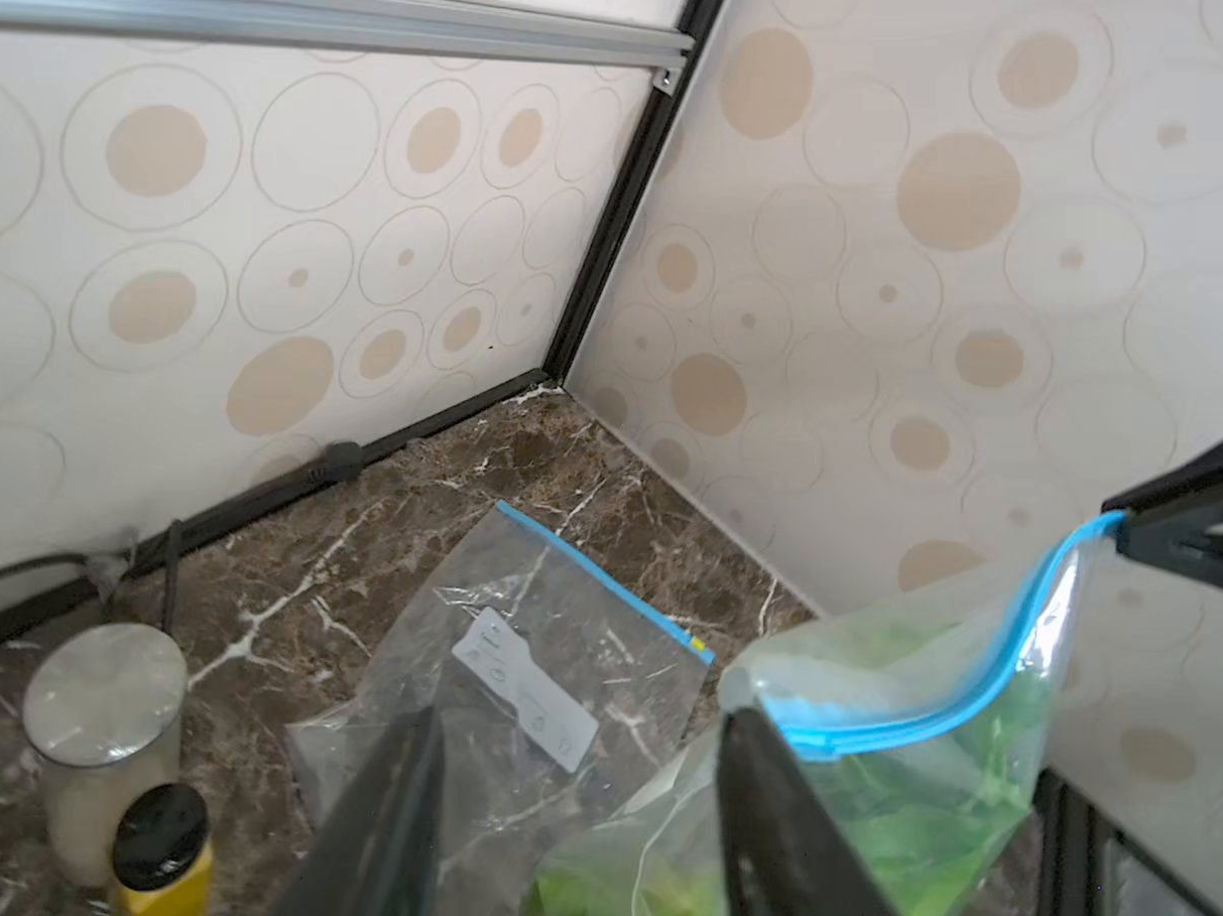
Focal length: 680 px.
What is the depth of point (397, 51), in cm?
50.9
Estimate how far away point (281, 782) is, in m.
0.47
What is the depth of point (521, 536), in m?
0.71
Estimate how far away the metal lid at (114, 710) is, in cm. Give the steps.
Actual size ~ 6.8 cm
Edges: (70, 640), (139, 750)
Size in pixels = sqrt((139 - 70)**2 + (750 - 640)**2) = 130 px
Depth = focal length * actual size / size in pixels = 680 * 6.8 / 130 = 35.6 cm
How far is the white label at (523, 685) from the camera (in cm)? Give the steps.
Actual size ~ 13.6 cm
Edges: (470, 627), (585, 753)
Size in pixels = sqrt((585 - 470)**2 + (753 - 627)**2) = 171 px
Depth = focal length * actual size / size in pixels = 680 * 13.6 / 171 = 54.1 cm
